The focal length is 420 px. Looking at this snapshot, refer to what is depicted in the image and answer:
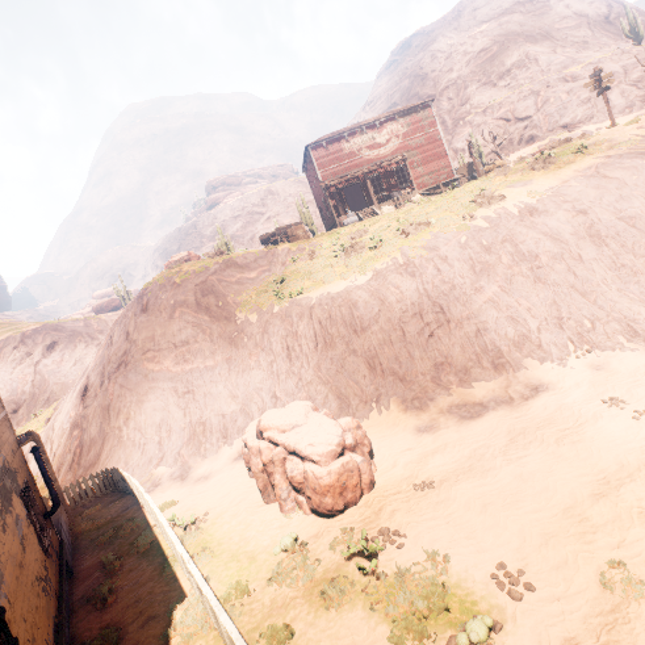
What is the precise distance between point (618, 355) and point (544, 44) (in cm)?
5530

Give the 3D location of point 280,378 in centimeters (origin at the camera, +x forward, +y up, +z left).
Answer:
(1738, -227, 177)

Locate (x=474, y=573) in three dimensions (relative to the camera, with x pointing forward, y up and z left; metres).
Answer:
(7.65, -4.23, -2.56)

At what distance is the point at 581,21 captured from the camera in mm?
54488

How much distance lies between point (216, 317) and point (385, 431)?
34.8ft

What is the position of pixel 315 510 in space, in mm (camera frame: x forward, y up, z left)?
(10666, -4562, 199)

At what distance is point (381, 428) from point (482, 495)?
4983 mm

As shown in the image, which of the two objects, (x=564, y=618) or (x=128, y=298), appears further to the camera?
(x=128, y=298)

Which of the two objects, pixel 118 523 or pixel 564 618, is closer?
pixel 564 618

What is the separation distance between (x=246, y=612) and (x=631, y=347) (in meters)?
12.8

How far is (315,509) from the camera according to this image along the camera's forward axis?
34.9ft

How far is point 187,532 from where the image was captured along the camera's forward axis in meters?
12.0

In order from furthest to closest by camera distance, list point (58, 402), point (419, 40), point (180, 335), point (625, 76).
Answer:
point (419, 40) > point (625, 76) > point (58, 402) > point (180, 335)

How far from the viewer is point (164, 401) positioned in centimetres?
1914

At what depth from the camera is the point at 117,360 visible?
2228 centimetres

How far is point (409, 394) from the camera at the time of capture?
1514 cm

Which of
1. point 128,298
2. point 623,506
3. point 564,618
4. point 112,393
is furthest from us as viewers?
point 128,298

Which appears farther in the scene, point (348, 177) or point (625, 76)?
point (625, 76)

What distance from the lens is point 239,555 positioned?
1030 centimetres

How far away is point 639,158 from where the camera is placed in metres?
17.4

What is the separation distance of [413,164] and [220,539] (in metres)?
29.2

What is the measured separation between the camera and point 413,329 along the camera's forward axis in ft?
52.8

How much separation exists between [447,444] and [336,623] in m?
5.74
